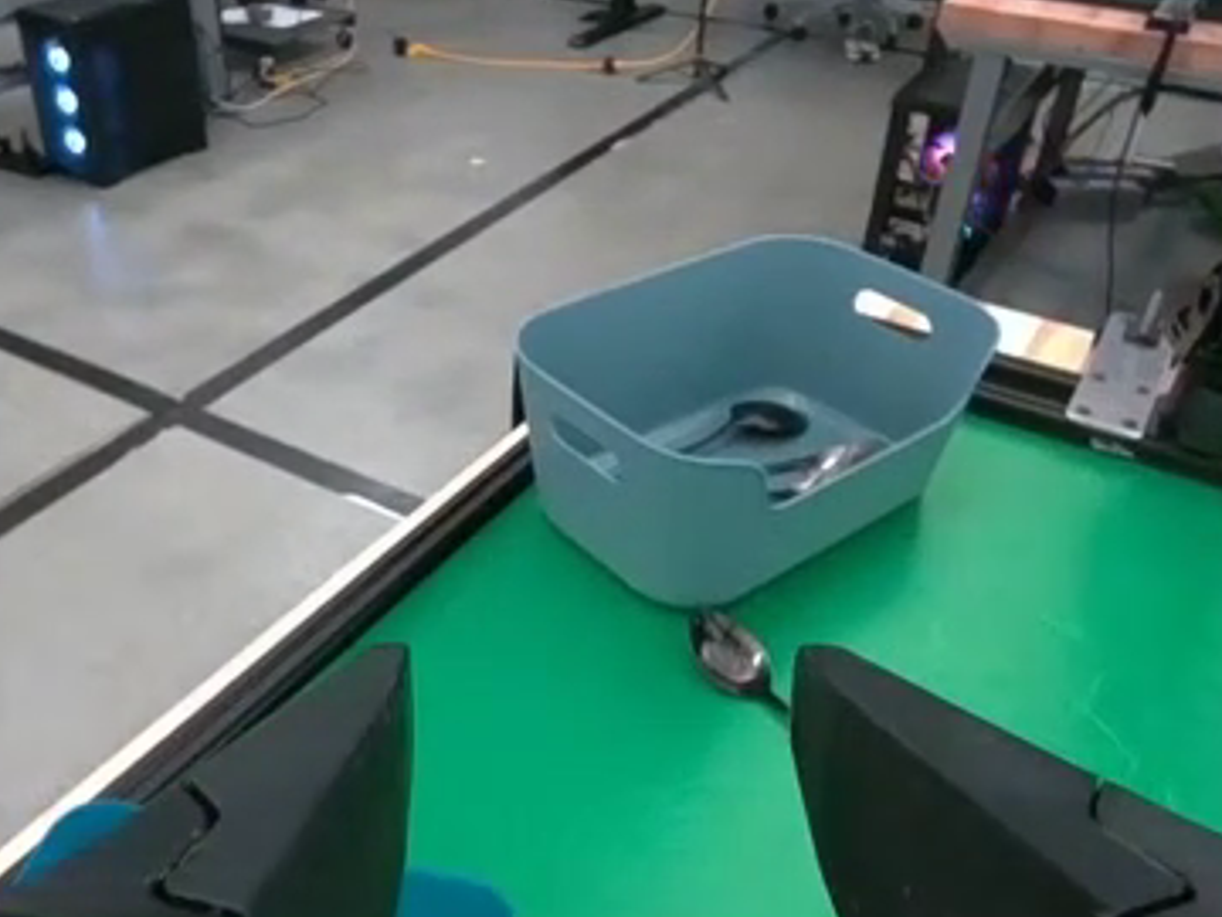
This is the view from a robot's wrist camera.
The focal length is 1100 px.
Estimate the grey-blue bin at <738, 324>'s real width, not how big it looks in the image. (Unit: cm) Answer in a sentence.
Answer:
The width across the grey-blue bin at <738, 324> works out to 29.2 cm.
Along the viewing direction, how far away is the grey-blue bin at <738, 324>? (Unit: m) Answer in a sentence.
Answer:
In this image, the depth of the grey-blue bin at <738, 324> is roughly 0.755 m.
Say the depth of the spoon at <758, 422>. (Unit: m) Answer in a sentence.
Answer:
From where the picture was taken, the spoon at <758, 422> is about 0.752 m away.
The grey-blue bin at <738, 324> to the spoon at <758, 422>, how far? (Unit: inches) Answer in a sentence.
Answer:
Measured point to point, the grey-blue bin at <738, 324> and the spoon at <758, 422> are 2.7 in apart.
